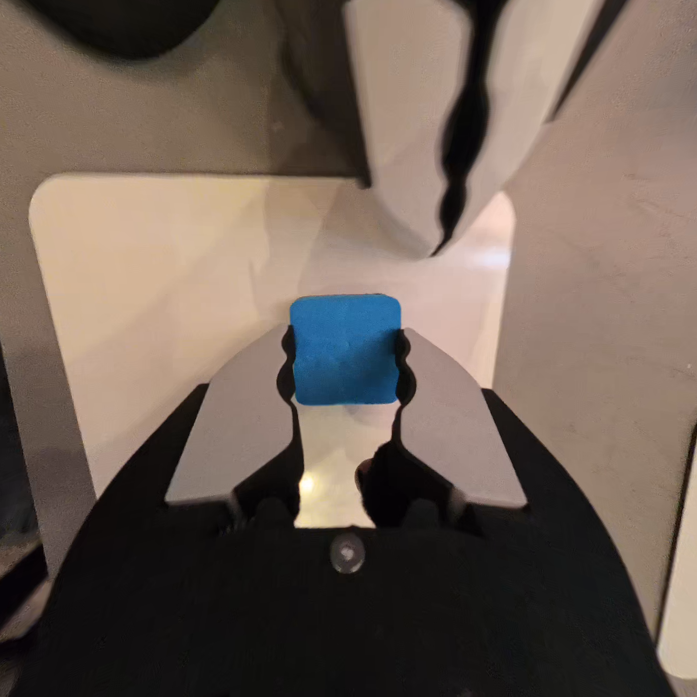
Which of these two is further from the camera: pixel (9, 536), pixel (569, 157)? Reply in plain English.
pixel (9, 536)
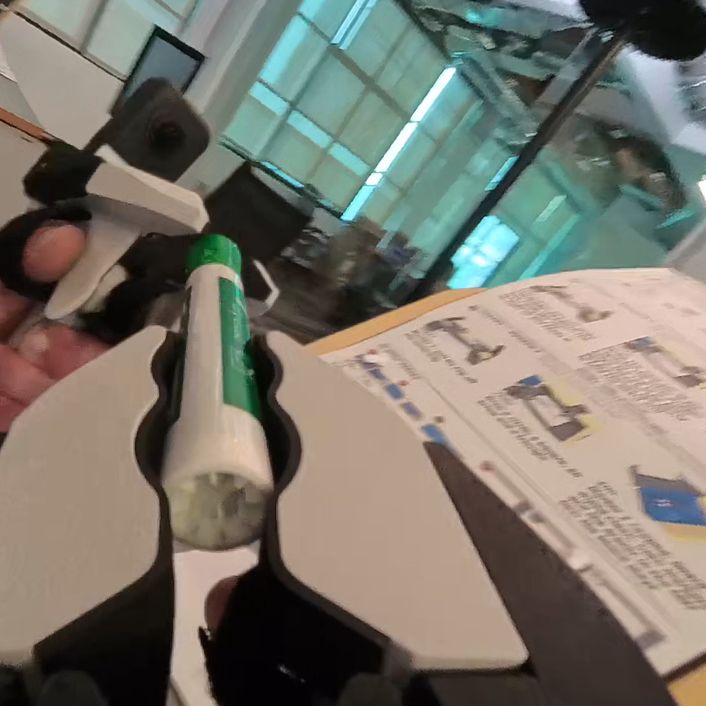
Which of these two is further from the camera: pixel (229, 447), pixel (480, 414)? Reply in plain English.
pixel (480, 414)
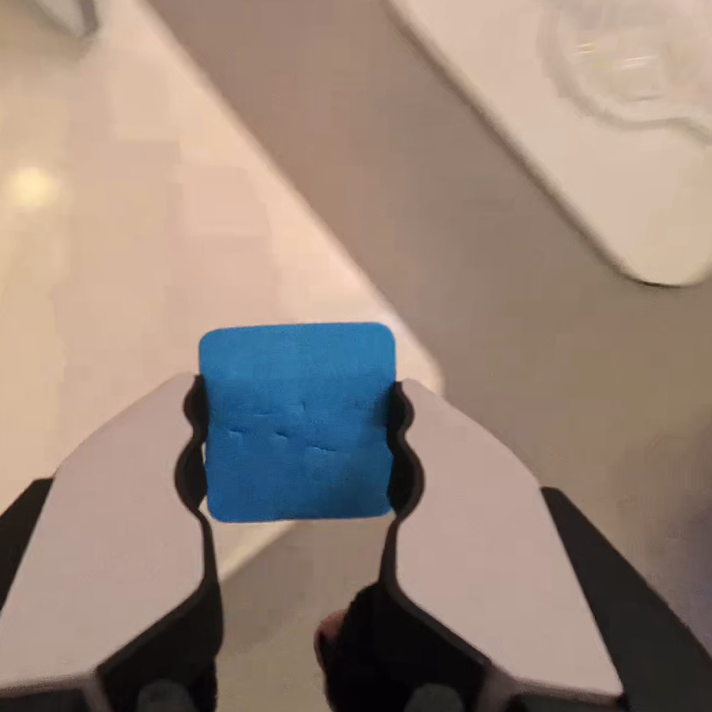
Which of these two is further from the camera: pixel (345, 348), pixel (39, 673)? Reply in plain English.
pixel (345, 348)
